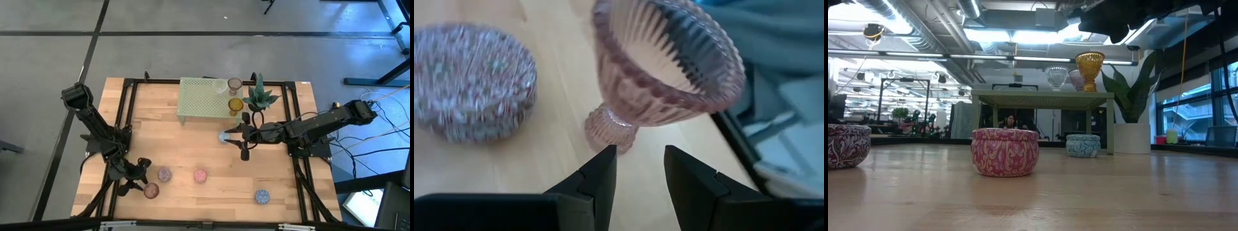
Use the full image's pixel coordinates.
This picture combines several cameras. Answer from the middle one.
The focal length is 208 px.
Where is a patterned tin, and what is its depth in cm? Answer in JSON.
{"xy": [471, 80], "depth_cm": 9.5}
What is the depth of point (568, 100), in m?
0.155
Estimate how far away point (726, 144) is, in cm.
19.4
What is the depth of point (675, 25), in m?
0.105
